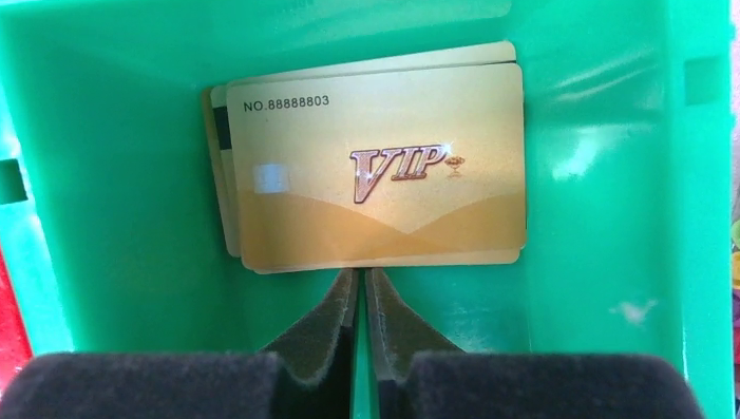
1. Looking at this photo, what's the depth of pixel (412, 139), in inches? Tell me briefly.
The camera sees pixel (412, 139) at a depth of 5 inches.
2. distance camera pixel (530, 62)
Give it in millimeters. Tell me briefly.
Pixel (530, 62) appears at a camera distance of 125 millimeters.
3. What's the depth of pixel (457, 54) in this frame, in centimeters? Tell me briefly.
From where the picture was taken, pixel (457, 54) is about 13 centimeters away.
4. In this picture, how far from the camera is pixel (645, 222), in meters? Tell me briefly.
The z-distance from the camera to pixel (645, 222) is 0.09 meters.
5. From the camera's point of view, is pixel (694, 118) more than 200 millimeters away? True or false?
False.
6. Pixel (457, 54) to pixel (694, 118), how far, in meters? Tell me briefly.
distance from pixel (457, 54) to pixel (694, 118) is roughly 0.07 meters
